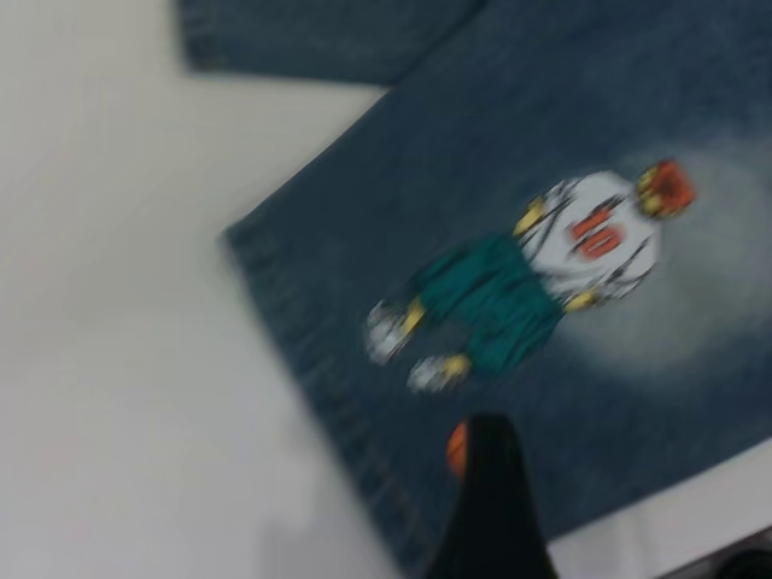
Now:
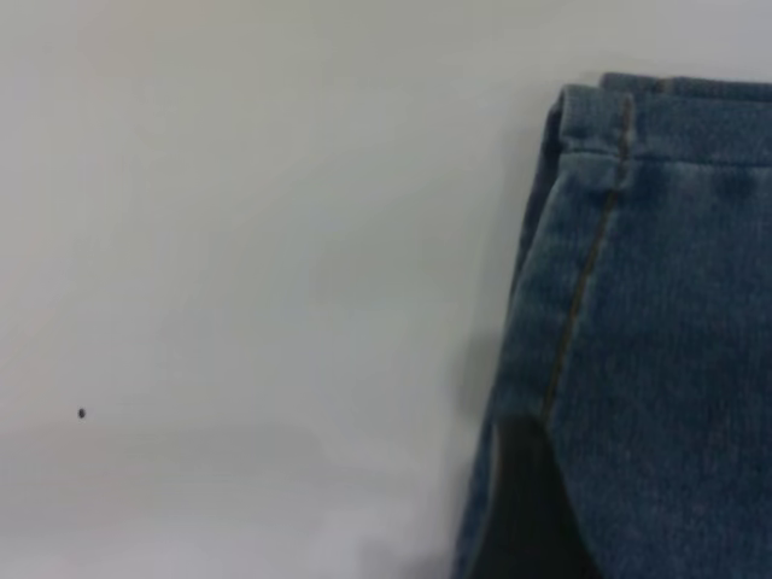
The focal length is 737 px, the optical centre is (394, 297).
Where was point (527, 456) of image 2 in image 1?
on the gripper
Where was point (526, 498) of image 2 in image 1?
on the gripper
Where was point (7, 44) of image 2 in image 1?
out of view
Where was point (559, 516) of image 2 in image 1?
on the gripper
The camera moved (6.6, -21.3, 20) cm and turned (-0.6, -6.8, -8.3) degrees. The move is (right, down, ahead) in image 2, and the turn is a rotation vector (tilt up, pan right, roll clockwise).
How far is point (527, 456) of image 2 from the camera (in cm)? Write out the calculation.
Same point in image 1: it moves with the camera, so can't triangulate
Depth by eye ≈ 10.8 cm
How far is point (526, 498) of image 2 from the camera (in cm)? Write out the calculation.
Same point in image 1: it moves with the camera, so can't triangulate
Depth by eye ≈ 9.7 cm
